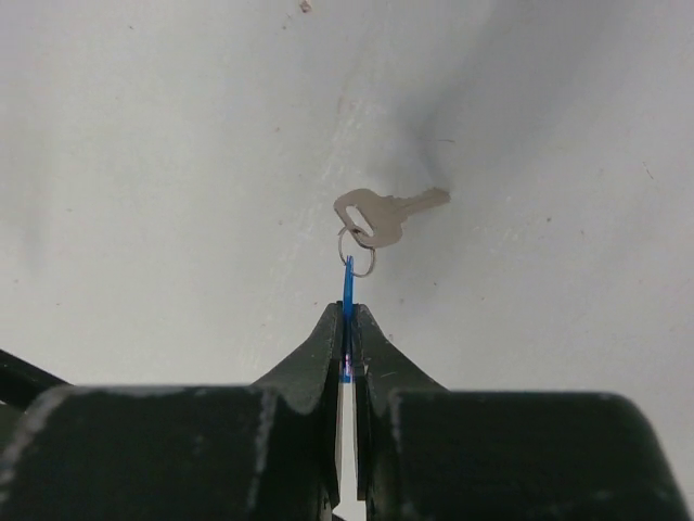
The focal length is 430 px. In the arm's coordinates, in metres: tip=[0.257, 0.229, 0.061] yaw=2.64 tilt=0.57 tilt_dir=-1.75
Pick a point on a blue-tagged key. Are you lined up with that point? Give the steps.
Blue-tagged key: pixel (348, 303)
Going straight down, the gripper lands at: (371, 264)
Error right in the picture ≈ 0.001 m
Error up in the picture ≈ 0.006 m (measured parallel to the ground, though from here the point appears below the landing spot)
Picture right, in the arm's axes = (cos(yaw), sin(yaw)) = (cos(2.64), sin(2.64)) = (-0.877, 0.481)
Picture up, in the arm's axes = (-sin(yaw), cos(yaw)) = (-0.481, -0.877)
Move = error right × picture right + error up × picture up = 0.001 × (-0.877, 0.481) + 0.006 × (-0.481, -0.877) = (-0.004, -0.005) m
Goal = tip + move = (0.257, 0.229) + (-0.004, -0.005) = (0.253, 0.224) m
Distance to move = √((-0.004)² + (-0.005)²) = 0.006 m
Lined up (within 0.02 m)? 0.006 < 0.02, so yes
